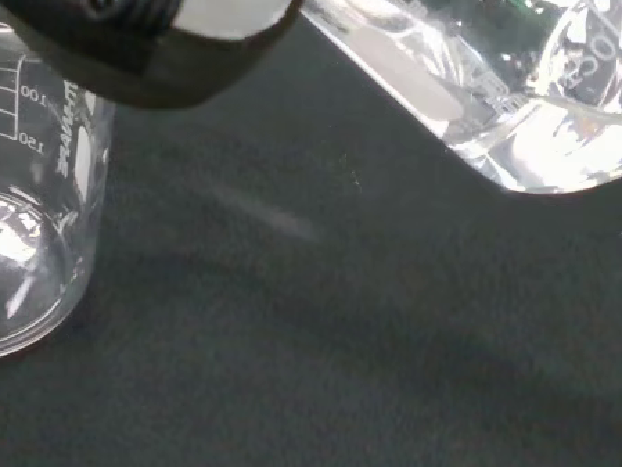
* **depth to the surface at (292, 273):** 24 centimetres
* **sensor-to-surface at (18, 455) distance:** 19 centimetres
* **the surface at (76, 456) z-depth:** 19 centimetres
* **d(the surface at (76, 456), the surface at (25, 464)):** 1 centimetre
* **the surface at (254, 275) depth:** 24 centimetres
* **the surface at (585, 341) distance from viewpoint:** 26 centimetres
